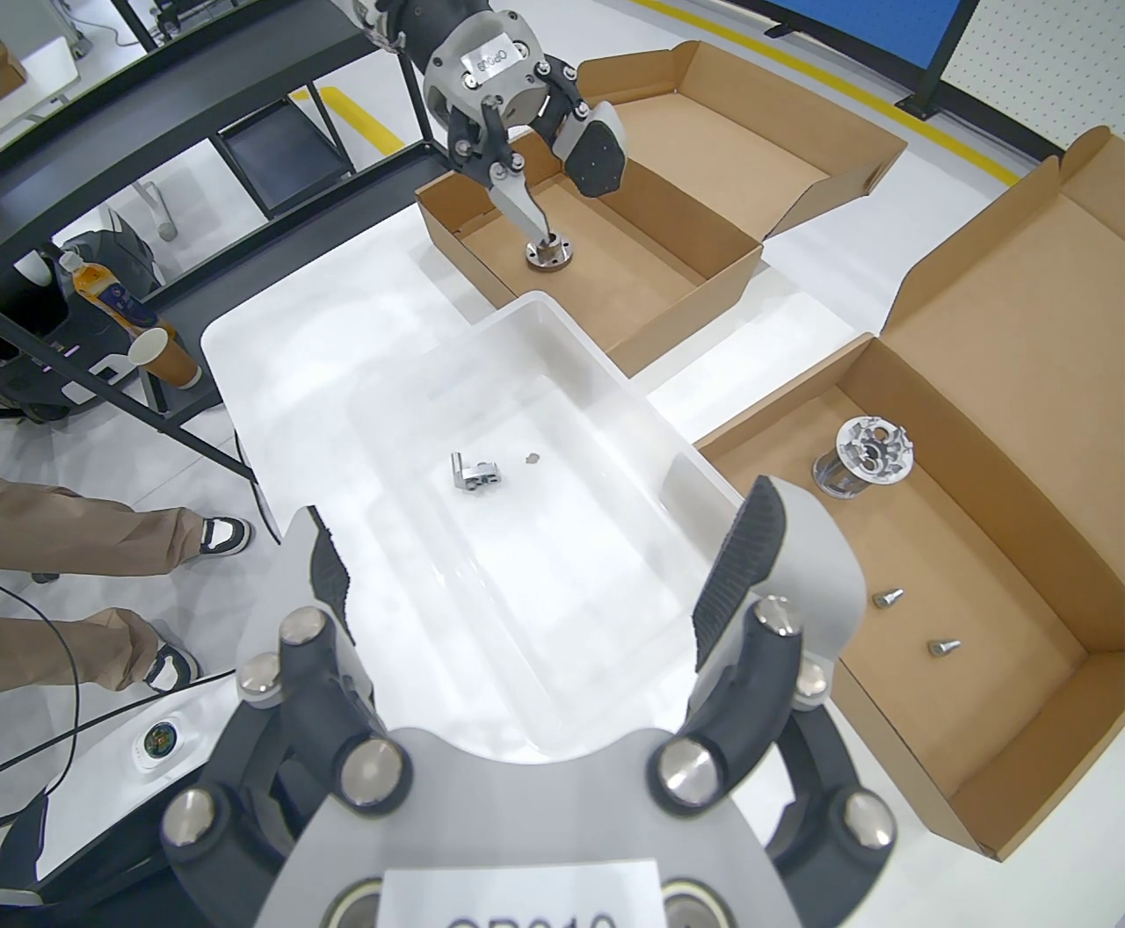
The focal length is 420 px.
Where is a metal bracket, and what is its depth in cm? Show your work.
Pixel: (475, 474)
Endpoints: (452, 468), (496, 482)
Size in pixels = sqrt((496 - 452)^2 + (482 - 468)^2) = 46 px
Physical size ≈ 4.1 cm
Distance from the camera = focal length * physical size / size in pixels = 420 * 4.1 / 46 = 37.4 cm
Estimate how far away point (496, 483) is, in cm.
39.3
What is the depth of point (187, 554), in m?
1.03
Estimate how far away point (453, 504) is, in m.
0.39
